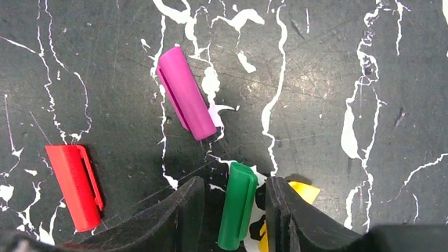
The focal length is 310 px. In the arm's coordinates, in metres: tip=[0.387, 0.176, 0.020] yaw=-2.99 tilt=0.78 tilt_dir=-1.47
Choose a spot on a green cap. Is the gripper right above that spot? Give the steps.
Green cap: at (236, 216)
Going straight down, the gripper lands at: (234, 182)
Offset right in the picture ≈ 0.002 m
Offset up in the picture ≈ -0.016 m
Picture right, in the arm's axes = (cos(yaw), sin(yaw)) = (cos(-2.99), sin(-2.99)) = (-0.989, -0.151)
Picture up, in the arm's axes = (-sin(yaw), cos(yaw)) = (0.151, -0.989)
Move = offset right × picture right + offset up × picture up = 0.002 × (-0.989, -0.151) + (-0.016) × (0.151, -0.989) = (-0.004, 0.016) m
New position = tip + move = (0.387, 0.176) + (-0.004, 0.016) = (0.383, 0.192) m
Length of the move = √((-0.004)² + 0.016²) = 0.016 m
Lined up (within 0.02 m)? 0.016 < 0.02, so yes
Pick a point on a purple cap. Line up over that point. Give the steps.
Purple cap: at (186, 92)
Going straight down, the gripper lands at: (234, 182)
Offset right in the picture ≈ -0.021 m
Offset up in the picture ≈ 0.042 m
Picture right, in the arm's axes = (cos(yaw), sin(yaw)) = (cos(-2.99), sin(-2.99)) = (-0.989, -0.151)
Picture up, in the arm's axes = (-sin(yaw), cos(yaw)) = (0.151, -0.989)
Move = offset right × picture right + offset up × picture up = -0.021 × (-0.989, -0.151) + 0.042 × (0.151, -0.989) = (0.027, -0.038) m
New position = tip + move = (0.387, 0.176) + (0.027, -0.038) = (0.414, 0.138) m
Length of the move = √(0.027² + (-0.038)²) = 0.047 m
Lined up already (within 0.02 m)? 0.047 ≥ 0.02, so no
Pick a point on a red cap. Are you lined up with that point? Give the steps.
Red cap: at (74, 185)
Going straight down, the gripper lands at: (234, 182)
Offset right in the picture ≈ -0.071 m
Offset up in the picture ≈ 0.000 m
Picture right, in the arm's axes = (cos(yaw), sin(yaw)) = (cos(-2.99), sin(-2.99)) = (-0.989, -0.151)
Picture up, in the arm's axes = (-sin(yaw), cos(yaw)) = (0.151, -0.989)
Move = offset right × picture right + offset up × picture up = -0.071 × (-0.989, -0.151) + 0.000 × (0.151, -0.989) = (0.070, 0.011) m
New position = tip + move = (0.387, 0.176) + (0.070, 0.011) = (0.457, 0.187) m
Length of the move = √(0.070² + 0.011²) = 0.071 m
Lined up (within 0.02 m)? 0.071 ≥ 0.02, so no
